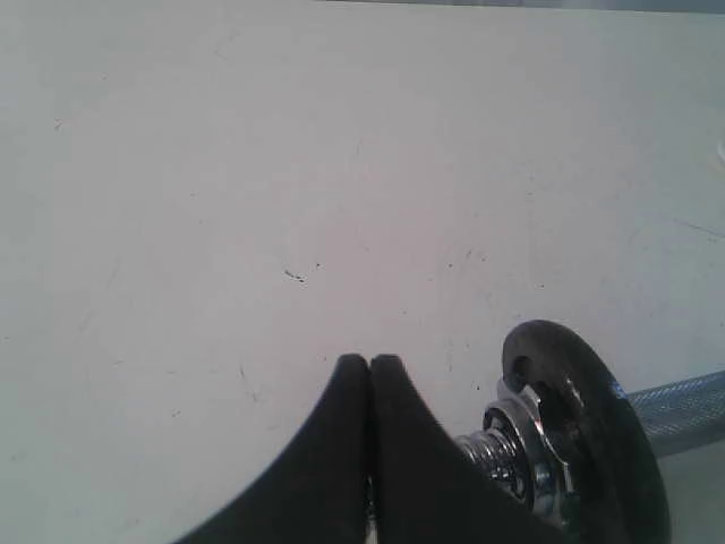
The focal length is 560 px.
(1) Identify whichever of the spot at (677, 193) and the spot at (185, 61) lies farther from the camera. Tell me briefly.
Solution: I think the spot at (185, 61).
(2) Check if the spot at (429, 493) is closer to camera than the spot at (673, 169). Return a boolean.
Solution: true
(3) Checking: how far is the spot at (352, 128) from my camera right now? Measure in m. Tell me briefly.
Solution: Its depth is about 0.442 m.
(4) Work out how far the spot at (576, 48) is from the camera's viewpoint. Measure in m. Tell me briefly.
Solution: Its depth is about 0.568 m.
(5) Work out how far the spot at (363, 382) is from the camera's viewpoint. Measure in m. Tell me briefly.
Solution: 0.100 m or so.
